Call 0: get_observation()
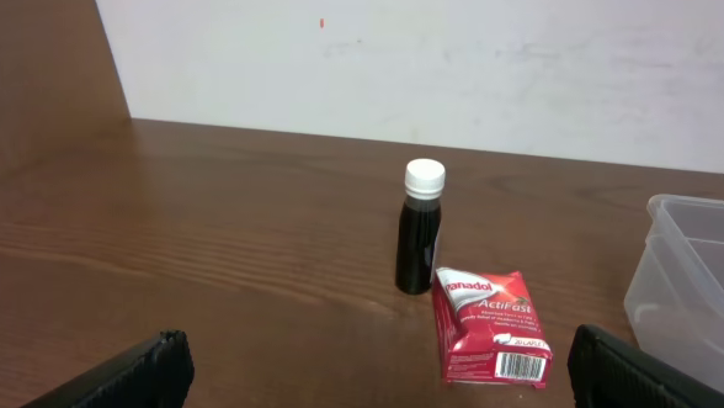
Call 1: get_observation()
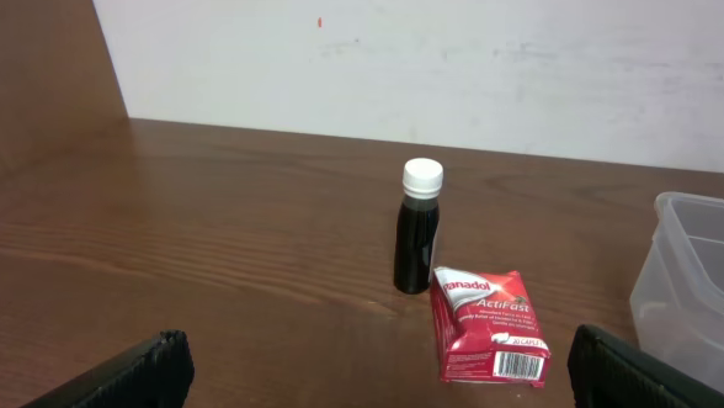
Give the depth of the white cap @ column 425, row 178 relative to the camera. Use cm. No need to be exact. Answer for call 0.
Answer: 30 centimeters
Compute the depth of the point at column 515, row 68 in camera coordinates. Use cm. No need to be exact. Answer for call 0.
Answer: 53 centimeters
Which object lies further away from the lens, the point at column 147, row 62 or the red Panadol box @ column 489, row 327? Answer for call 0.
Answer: the point at column 147, row 62
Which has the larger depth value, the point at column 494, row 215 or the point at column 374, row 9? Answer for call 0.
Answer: the point at column 374, row 9
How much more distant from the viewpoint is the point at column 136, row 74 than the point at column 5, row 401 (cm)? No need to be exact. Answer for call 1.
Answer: 40 centimeters
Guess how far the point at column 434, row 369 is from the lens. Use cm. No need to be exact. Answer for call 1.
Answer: 28 centimeters
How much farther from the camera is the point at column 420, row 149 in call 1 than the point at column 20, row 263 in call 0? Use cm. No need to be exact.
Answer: 23 centimeters
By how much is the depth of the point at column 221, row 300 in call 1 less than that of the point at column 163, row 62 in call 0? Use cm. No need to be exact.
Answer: 30 centimeters
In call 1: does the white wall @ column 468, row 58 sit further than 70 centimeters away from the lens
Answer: no
